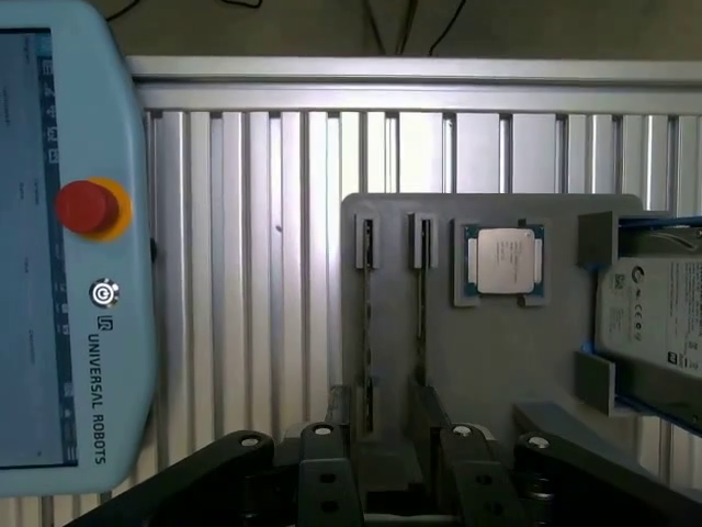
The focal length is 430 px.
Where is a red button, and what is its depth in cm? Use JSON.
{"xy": [86, 208], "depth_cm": 22.9}
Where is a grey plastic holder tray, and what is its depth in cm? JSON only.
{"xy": [500, 354], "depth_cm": 29.4}
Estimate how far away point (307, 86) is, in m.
0.295
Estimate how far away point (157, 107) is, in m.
0.287
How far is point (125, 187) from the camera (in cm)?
24.7
